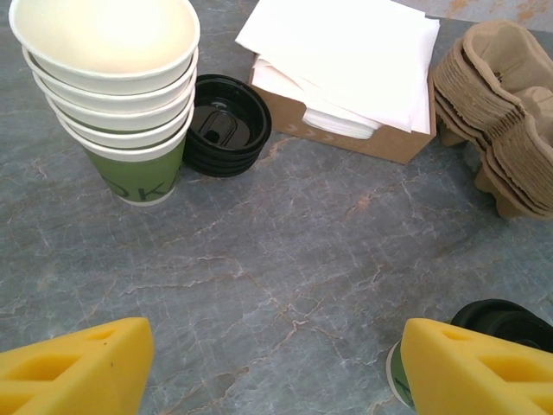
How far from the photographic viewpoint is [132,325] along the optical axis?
84 millimetres

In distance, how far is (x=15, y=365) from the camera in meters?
0.07

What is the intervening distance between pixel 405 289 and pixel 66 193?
335 mm

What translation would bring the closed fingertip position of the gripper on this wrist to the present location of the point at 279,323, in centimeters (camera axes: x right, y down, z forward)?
(0.5, 6.6, 20.4)

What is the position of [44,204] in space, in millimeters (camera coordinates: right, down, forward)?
(-199, -3, 295)

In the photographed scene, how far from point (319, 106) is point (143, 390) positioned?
12.22 inches

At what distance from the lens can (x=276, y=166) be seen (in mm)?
367

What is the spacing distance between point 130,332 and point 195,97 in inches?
10.83

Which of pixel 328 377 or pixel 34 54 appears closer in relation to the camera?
pixel 34 54

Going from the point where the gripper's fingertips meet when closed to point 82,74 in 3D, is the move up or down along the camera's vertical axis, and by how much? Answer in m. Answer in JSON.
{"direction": "up", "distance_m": 0.097}

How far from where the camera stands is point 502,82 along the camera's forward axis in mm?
399

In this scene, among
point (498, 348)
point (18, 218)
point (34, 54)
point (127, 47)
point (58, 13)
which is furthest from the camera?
point (18, 218)

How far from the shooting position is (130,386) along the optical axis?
0.08 m

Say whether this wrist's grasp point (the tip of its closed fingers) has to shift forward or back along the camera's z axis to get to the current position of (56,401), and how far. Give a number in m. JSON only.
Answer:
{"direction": "back", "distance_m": 0.038}

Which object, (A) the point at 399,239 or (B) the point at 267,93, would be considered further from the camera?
(A) the point at 399,239

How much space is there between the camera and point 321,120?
14.16 inches

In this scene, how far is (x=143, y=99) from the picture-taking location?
0.18 metres

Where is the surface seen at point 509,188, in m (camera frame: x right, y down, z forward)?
(0.256, -0.021, 0.363)

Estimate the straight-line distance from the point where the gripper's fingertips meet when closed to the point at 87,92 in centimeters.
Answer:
15.1

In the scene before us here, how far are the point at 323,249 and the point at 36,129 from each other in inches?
11.82

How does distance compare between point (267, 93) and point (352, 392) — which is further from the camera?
point (267, 93)

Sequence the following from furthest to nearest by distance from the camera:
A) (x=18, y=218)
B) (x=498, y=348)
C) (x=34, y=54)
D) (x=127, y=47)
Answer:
(x=18, y=218), (x=127, y=47), (x=34, y=54), (x=498, y=348)

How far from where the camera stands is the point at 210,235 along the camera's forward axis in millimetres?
317

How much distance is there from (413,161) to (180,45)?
1.034 feet

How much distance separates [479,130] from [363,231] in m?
0.18

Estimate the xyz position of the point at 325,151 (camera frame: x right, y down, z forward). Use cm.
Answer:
(6.1, -6.5, 39.0)

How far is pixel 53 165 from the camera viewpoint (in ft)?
1.02
